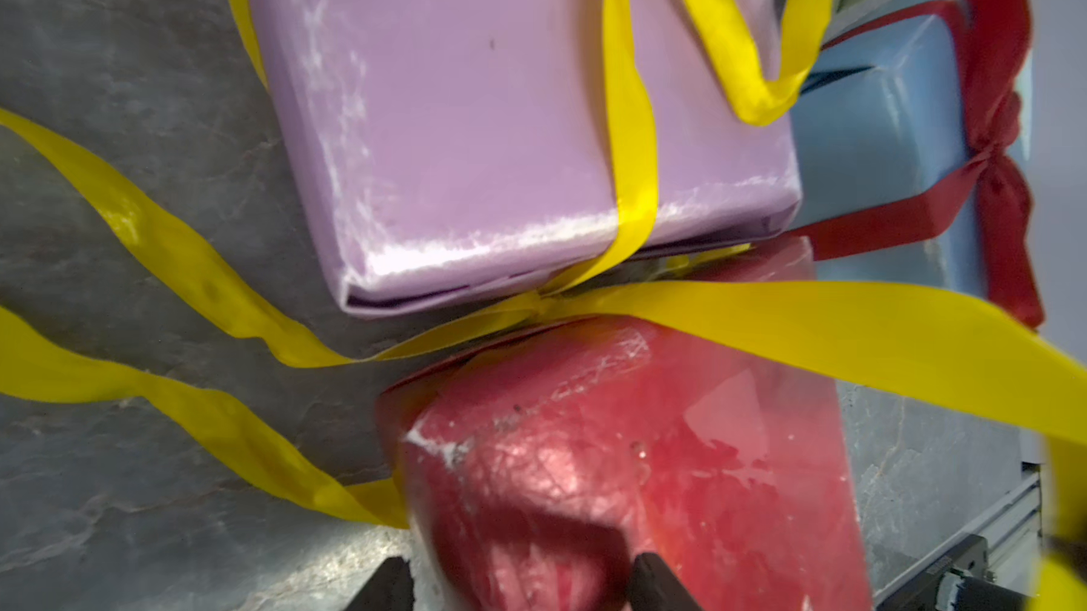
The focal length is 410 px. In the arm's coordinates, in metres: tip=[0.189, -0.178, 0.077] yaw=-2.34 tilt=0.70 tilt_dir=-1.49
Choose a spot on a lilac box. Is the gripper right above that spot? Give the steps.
Lilac box: at (437, 92)
Where the gripper would land: (512, 579)
Gap right in the image ~ -0.025 m
Gap up in the image ~ 0.092 m
Image right, in the arm's axes = (cos(yaw), sin(yaw)) = (cos(-2.34), sin(-2.34)) = (-0.696, -0.718)
Image up, in the arm's axes = (-sin(yaw), cos(yaw)) = (0.718, -0.696)
Move = gap right * image right + gap up * image up = -0.025 * (-0.696, -0.718) + 0.092 * (0.718, -0.696) = (0.083, -0.046) m
Goal = tip + move = (0.189, -0.178) + (0.083, -0.046) = (0.272, -0.224) m
Length of the move = sqrt(0.083**2 + (-0.046)**2) = 0.095 m
Lined up (within 0.02 m)? 0.095 >= 0.02, so no
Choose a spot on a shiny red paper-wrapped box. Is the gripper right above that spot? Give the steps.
Shiny red paper-wrapped box: at (602, 441)
Where the gripper would land: (512, 579)
Gap right in the image ~ 0.013 m
Gap up in the image ~ 0.032 m
Image right, in the arm's axes = (cos(yaw), sin(yaw)) = (cos(-2.34), sin(-2.34)) = (-0.696, -0.718)
Image up, in the arm's axes = (-sin(yaw), cos(yaw)) = (0.718, -0.696)
Move = gap right * image right + gap up * image up = 0.013 * (-0.696, -0.718) + 0.032 * (0.718, -0.696) = (0.014, -0.032) m
Goal = tip + move = (0.189, -0.178) + (0.014, -0.032) = (0.203, -0.210) m
Length of the move = sqrt(0.014**2 + (-0.032)**2) = 0.035 m
Lined up (within 0.02 m)? 0.035 >= 0.02, so no
